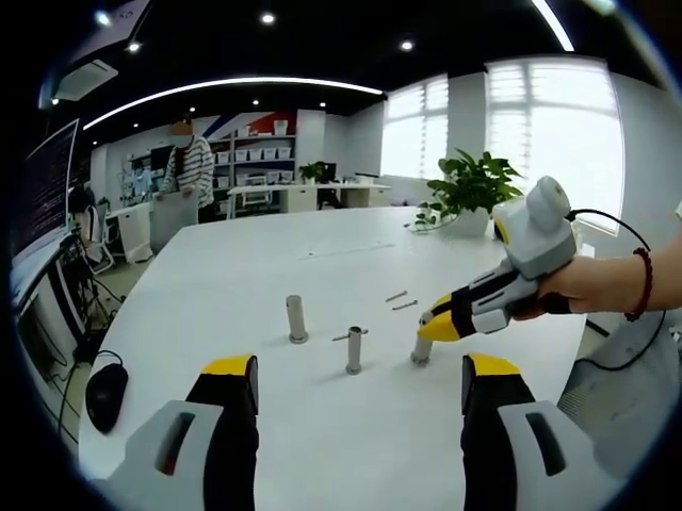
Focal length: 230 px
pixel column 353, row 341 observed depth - 22.1 cm
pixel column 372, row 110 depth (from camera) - 413.6 cm
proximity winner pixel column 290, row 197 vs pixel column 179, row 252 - pixel column 179, row 252
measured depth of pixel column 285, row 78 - 276.1 cm
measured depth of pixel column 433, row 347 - 28.0 cm
